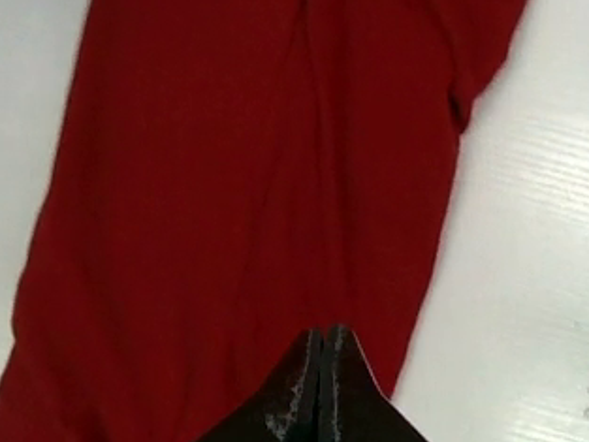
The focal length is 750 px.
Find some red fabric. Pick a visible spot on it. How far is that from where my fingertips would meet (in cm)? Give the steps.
Where the fingertips would meet: pixel (327, 342), depth ≈ 14.9 cm
Red fabric: pixel (256, 110), depth ≈ 39.0 cm
Ahead = object depth - fingertip depth = 39.0 - 14.9 = 24.1 cm
Right of the fingertips ≈ -4.5 cm
Down from the fingertips ≈ -9.0 cm
Distance = √(ahead² + right² + down²) = √(24.1² + (-4.5)² + (-9.0)²) = 26.1 cm
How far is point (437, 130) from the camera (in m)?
0.37
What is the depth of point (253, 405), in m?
0.10
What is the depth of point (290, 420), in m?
0.10
